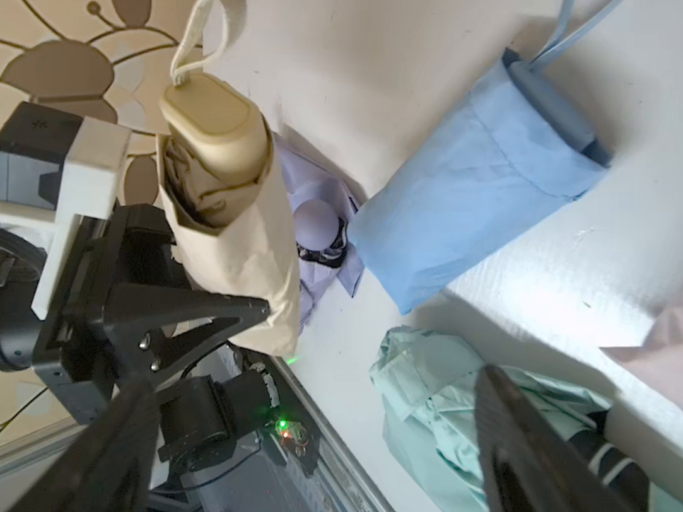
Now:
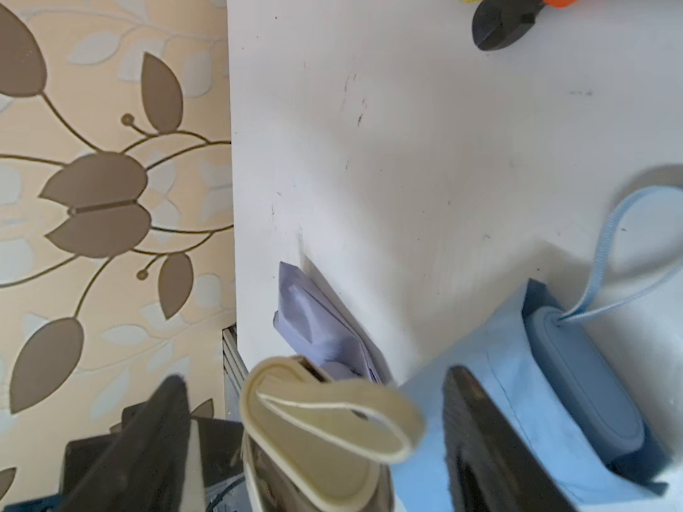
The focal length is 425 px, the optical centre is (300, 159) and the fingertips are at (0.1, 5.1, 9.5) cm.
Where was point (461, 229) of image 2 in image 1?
[443, 31]
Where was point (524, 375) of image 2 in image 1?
[502, 104]
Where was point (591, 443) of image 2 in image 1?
[557, 139]
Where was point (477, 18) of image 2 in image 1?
out of view
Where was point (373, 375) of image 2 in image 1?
[353, 203]
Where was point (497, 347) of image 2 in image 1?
[478, 95]
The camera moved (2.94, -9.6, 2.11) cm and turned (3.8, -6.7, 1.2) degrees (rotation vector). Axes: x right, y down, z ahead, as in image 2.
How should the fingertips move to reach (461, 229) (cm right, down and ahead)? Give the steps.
Match in image 1: (443, 31)
Lens distortion: small, but non-square pixels can throw off triangulation
Depth by eye: about 23.8 cm
Right of the camera: about 9.0 cm
Down from the camera: about 3.7 cm
Offset = (right, down, depth) - fingertips = (9.0, 3.7, 23.8) - (0.1, 5.1, 9.5) = (8.9, -1.4, 14.3) cm
Would closing now pinch that exact spot? no
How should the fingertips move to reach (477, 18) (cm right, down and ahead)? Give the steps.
Match in image 1: out of view, so can't triangulate
Depth by eye: about 20.5 cm
Right of the camera: about 8.5 cm
Down from the camera: about -6.3 cm
Offset = (right, down, depth) - fingertips = (8.5, -6.3, 20.5) - (0.1, 5.1, 9.5) = (8.4, -11.4, 11.0) cm
Would closing now pinch that exact spot? no
